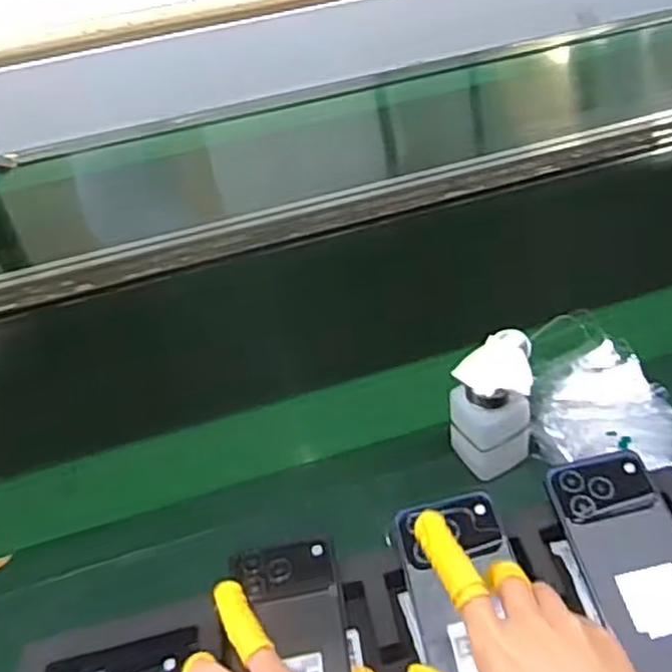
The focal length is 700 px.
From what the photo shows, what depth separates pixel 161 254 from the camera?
39.65 inches

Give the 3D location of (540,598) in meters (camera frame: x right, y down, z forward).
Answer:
(0.106, 0.135, 0.363)

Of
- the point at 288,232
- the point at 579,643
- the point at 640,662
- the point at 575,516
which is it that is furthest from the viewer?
the point at 288,232

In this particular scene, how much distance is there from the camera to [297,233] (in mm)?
988

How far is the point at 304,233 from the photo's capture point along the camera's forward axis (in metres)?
0.985

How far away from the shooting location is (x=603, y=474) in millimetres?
511

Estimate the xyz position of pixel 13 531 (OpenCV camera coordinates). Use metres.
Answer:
(-0.306, 0.185, 0.697)

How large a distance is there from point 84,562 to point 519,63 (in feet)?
7.457

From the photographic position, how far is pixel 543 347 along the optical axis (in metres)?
0.665

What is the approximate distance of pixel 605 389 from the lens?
2.093 feet

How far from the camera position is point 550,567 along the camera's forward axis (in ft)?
1.597

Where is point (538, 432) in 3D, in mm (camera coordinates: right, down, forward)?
(181, 86, 618)

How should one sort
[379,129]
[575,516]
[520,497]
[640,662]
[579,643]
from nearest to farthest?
[579,643], [640,662], [575,516], [520,497], [379,129]

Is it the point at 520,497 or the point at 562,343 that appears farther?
the point at 562,343

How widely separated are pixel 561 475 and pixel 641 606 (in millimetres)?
98

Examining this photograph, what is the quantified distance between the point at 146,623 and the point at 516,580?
26.8 centimetres

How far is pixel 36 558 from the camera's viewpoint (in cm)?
63.4

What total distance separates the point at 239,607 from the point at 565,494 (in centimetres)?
23.8

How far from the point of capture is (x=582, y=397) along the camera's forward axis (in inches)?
24.99

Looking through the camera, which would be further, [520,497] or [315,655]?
[520,497]

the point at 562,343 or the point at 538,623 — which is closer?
the point at 538,623

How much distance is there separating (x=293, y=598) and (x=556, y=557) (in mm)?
190

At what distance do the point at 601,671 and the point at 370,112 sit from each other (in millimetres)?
2680
